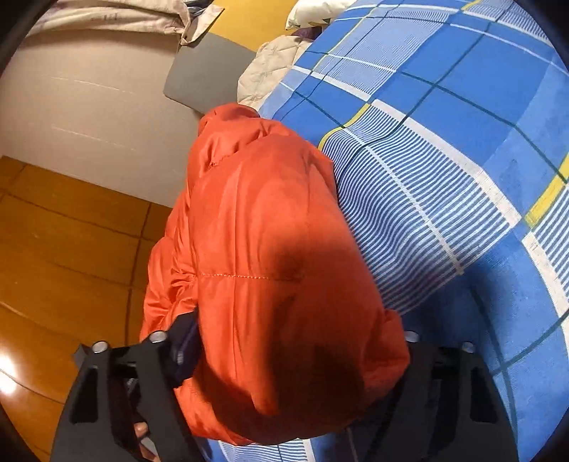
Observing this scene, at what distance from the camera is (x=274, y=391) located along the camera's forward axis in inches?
2.42

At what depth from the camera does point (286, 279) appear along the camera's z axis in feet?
0.229

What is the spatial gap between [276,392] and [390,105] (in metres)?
0.182

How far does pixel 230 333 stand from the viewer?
0.240 feet

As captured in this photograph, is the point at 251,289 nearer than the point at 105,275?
Yes

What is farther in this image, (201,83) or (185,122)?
(185,122)

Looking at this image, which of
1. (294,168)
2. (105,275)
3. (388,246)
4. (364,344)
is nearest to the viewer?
(364,344)

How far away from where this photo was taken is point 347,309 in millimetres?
65

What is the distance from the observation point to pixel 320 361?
0.062 meters

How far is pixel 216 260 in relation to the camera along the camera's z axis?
8.0 cm

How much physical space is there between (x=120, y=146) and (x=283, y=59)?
1.264 meters

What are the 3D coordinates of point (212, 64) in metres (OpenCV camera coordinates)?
(-0.311, -0.776, 0.706)

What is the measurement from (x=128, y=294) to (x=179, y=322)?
51.63 inches

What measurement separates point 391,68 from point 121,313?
139.6cm

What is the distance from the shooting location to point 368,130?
0.139 metres

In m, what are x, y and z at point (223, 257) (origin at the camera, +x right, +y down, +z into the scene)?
(-0.022, 0.006, 0.079)

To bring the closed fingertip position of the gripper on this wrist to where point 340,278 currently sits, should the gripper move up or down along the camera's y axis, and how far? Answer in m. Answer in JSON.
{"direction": "up", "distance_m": 0.024}

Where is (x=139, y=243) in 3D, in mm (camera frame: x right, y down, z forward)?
(-969, 24, 1271)

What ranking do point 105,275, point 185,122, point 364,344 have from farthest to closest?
1. point 185,122
2. point 105,275
3. point 364,344

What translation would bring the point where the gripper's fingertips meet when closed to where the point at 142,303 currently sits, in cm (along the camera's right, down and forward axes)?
(-82.1, 33.5, 92.8)

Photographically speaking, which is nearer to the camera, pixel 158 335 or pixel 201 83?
pixel 158 335

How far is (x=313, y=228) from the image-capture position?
73 mm

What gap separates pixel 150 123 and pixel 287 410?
1.572 meters

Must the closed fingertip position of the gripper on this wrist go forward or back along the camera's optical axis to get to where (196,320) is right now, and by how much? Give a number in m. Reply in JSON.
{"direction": "back", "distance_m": 0.044}

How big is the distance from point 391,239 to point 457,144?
0.067m

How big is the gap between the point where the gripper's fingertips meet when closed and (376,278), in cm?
5.6

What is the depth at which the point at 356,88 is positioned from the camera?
6.33 inches
